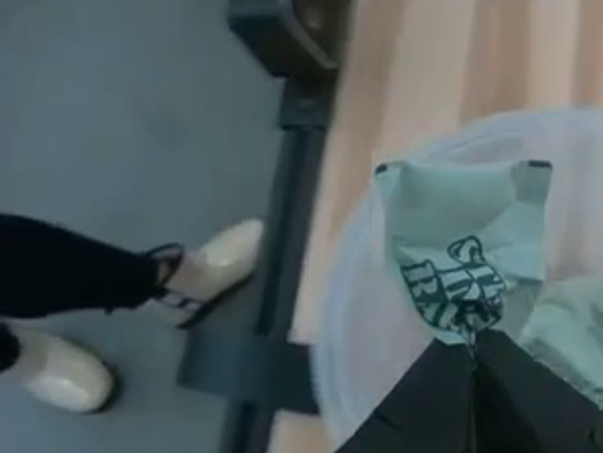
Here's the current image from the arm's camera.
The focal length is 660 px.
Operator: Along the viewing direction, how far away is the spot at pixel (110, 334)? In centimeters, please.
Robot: 132.9 cm.
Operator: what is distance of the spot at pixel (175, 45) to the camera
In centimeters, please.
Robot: 146.9 cm.
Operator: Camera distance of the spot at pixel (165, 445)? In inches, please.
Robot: 47.6 in.
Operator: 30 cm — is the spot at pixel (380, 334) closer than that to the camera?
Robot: Yes.
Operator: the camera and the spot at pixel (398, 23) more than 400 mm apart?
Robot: No.
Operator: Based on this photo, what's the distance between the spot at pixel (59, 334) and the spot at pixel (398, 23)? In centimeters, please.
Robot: 125.1 cm.
